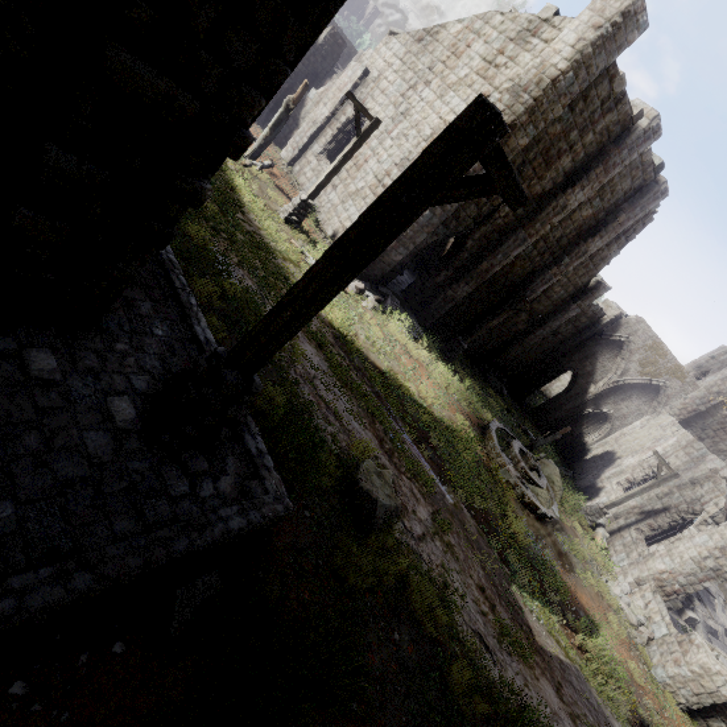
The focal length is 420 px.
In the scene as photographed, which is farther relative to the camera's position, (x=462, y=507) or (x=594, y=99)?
(x=594, y=99)

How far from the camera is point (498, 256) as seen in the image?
19.5 metres

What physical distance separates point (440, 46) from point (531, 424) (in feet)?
74.6

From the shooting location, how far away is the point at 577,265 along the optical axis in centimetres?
2315

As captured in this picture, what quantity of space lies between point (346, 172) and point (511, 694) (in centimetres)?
1954

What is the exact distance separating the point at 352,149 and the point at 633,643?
63.5ft

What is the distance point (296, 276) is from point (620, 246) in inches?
758

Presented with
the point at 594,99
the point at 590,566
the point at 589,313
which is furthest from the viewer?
the point at 589,313

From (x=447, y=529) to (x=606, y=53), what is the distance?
50.1ft

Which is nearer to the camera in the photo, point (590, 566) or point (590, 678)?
point (590, 678)

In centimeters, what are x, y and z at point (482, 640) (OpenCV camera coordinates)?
(231, 542, 823)

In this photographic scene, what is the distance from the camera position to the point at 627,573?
60.4 ft

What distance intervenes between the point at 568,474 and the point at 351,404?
20599 millimetres

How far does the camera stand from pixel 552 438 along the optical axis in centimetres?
2094

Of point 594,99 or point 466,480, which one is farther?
point 594,99

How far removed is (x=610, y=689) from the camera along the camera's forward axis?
34.4 feet

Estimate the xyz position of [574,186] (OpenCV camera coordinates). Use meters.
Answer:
(8.71, -7.29, 17.70)

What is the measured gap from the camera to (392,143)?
60.0ft

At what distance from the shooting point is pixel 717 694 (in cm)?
1309

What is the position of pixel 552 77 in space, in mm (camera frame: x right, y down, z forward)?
(6024, -9147, 13727)

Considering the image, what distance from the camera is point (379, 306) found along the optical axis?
17292 millimetres

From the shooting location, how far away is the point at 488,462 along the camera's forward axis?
50.0 ft

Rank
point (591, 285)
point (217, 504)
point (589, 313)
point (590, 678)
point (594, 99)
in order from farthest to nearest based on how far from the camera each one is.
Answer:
point (589, 313) → point (591, 285) → point (594, 99) → point (590, 678) → point (217, 504)
